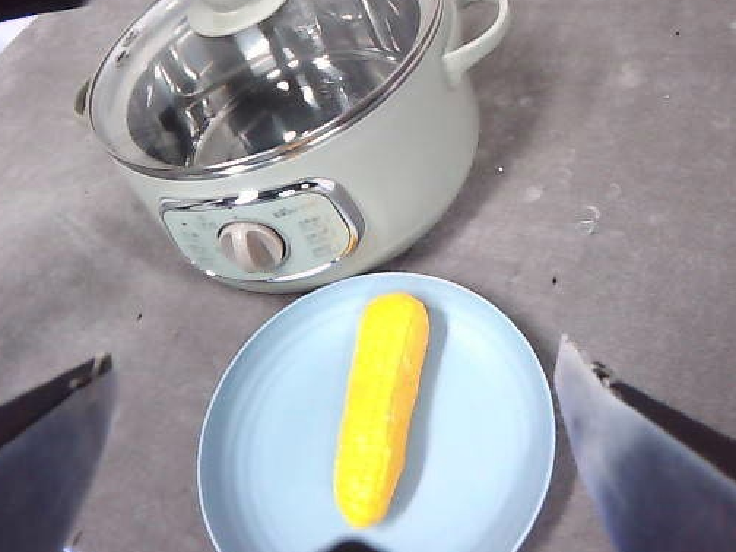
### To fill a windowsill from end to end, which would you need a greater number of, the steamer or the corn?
The corn

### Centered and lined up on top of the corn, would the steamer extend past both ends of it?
Yes

